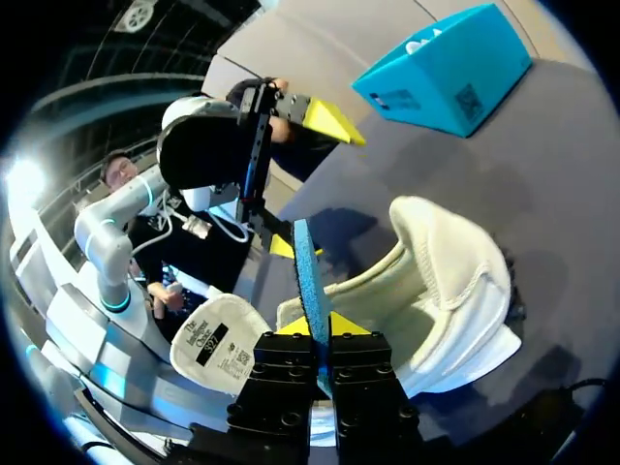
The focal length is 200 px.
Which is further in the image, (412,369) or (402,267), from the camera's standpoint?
(402,267)

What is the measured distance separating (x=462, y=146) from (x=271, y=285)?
1.644 feet

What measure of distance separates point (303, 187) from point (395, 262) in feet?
2.418

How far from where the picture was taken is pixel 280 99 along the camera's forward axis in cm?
12.5

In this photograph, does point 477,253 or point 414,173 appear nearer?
point 477,253

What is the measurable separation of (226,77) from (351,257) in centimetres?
169.8

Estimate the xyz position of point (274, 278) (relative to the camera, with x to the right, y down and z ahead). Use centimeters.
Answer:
(-12.8, 10.5, 51.3)

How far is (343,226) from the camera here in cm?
37.2

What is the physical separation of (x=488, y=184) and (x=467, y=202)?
3.4cm

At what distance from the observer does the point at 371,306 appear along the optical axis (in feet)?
0.449

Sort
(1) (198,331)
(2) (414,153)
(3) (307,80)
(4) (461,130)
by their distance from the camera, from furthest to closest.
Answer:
(3) (307,80), (2) (414,153), (4) (461,130), (1) (198,331)

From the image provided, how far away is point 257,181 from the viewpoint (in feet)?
0.604

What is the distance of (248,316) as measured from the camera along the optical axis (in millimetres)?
122

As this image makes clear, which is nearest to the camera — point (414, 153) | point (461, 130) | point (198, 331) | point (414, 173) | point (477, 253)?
point (477, 253)

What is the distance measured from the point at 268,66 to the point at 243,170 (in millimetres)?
1537

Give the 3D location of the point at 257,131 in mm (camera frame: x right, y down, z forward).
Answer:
(-58, -93, 153)

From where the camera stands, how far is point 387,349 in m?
0.068

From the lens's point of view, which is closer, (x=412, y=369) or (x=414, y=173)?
(x=412, y=369)

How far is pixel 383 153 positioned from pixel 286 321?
39.3 cm

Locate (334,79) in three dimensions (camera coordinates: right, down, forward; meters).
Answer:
(0.083, -1.221, 1.228)

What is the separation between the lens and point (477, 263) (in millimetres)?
60

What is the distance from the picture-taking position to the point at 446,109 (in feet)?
0.653

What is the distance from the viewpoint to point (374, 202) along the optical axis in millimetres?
329
